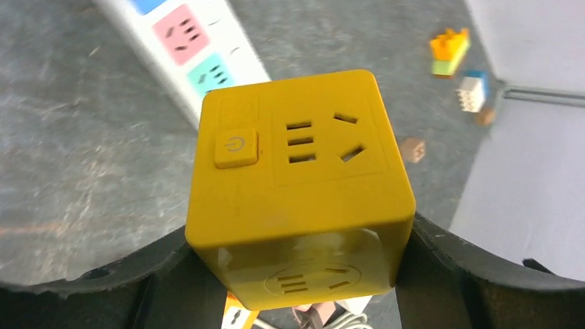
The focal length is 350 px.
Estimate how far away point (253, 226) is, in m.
0.087
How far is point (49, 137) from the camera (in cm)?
24.2
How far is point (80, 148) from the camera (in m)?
0.258
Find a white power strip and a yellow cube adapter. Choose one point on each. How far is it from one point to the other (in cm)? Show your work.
White power strip: pixel (161, 0), depth ≈ 24.5 cm
Yellow cube adapter: pixel (301, 211), depth ≈ 8.8 cm
Offset in the image plane ≈ 16.4 cm
Depth offset = 24.5 - 8.8 = 15.7 cm
Total distance = sqrt(offset in the image plane^2 + depth offset^2) = sqrt(16.4^2 + 15.7^2) = 22.7 cm
